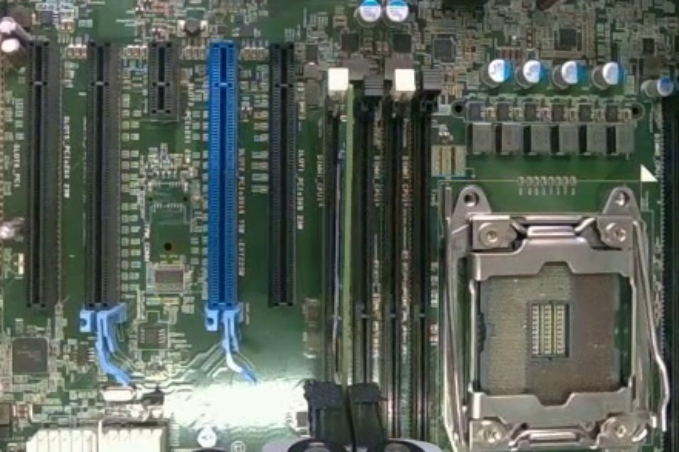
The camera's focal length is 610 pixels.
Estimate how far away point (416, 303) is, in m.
0.21
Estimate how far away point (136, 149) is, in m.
0.21
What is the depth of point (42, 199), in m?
0.20
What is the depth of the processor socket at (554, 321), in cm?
21.6
